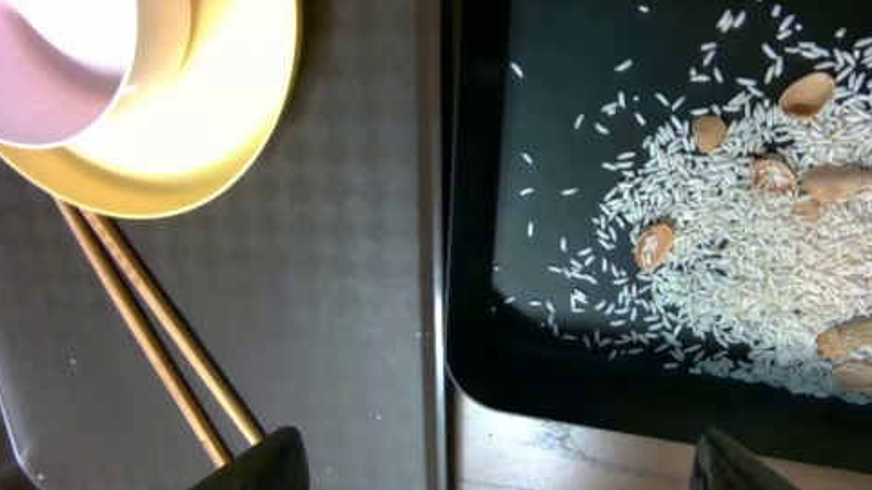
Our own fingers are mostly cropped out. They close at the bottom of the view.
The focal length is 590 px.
vertical gripper-frame offset to the black tray at x=560, y=20? [centimeters] Reply in plain English. Moving 6.3cm up aligns it.
What move in the plane normal to the approach direction makes the tool tip face the white bowl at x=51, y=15 head-on? [centimeters] Reply in plain English. The offset is 19.8cm to the left and 6.4cm up.
Along the approach vector, what's the offset from the TCP to the yellow plate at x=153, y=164? [centimeters] Reply in plain English. The yellow plate: 19.7cm.
Robot, how far forward along the tool axis is the black tray at x=560, y=20 from your fingertips? [centimeters] Reply in plain English. Around 17.0cm forward.
In the direction the gripper is pointing, how far off is the white bowl? [centimeters] Reply in plain English. Approx. 21.0cm.
